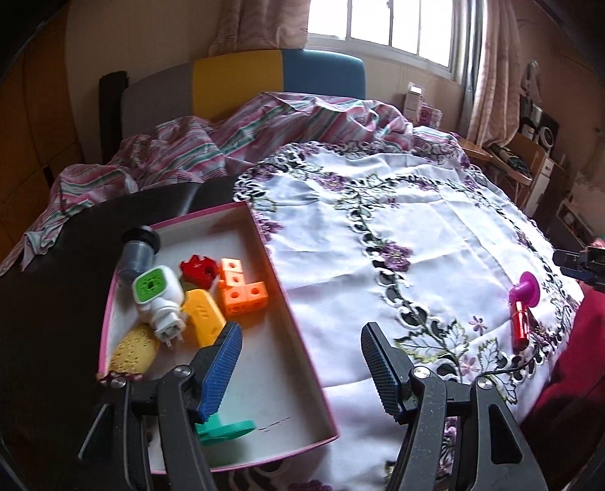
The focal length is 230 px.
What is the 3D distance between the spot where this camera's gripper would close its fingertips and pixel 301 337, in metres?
0.047

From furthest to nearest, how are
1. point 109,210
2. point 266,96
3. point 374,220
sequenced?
point 266,96 > point 109,210 > point 374,220

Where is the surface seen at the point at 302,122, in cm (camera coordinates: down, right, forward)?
(-41.4, 0.4, 58.8)

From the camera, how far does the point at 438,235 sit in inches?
13.35

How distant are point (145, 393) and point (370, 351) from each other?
0.313 feet

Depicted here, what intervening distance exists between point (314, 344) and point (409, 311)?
113 millimetres

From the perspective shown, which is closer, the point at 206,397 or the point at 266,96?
the point at 206,397

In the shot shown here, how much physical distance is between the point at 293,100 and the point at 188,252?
69.1 cm

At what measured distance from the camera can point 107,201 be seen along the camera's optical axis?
42.1cm

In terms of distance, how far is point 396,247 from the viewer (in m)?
0.312

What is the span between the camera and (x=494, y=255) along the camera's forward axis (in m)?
0.310

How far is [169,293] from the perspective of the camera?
0.617 ft

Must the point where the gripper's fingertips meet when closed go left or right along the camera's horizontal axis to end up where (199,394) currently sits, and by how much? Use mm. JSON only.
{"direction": "left", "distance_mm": 34}

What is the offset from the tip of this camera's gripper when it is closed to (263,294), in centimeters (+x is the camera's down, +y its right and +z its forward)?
(-0.7, -3.4, 8.3)

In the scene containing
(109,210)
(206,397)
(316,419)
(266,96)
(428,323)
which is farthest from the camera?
(266,96)

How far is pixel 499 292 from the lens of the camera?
0.251 m

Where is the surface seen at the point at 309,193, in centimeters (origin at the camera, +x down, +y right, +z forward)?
(-12.5, 1.4, 39.5)

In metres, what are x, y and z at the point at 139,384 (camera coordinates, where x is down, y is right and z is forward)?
(0.046, -0.061, 0.064)

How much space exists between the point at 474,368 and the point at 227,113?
1.048 m

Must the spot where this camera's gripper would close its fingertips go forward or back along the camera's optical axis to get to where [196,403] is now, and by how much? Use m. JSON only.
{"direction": "back", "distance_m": 0.070}

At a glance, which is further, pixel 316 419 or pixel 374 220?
pixel 374 220

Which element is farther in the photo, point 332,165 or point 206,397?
point 332,165

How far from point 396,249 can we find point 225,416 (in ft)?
0.947

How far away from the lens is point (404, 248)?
0.311 m

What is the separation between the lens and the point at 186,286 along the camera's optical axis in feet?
0.791

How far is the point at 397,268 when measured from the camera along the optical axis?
28.0 cm

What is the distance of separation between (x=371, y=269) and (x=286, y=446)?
21.5cm
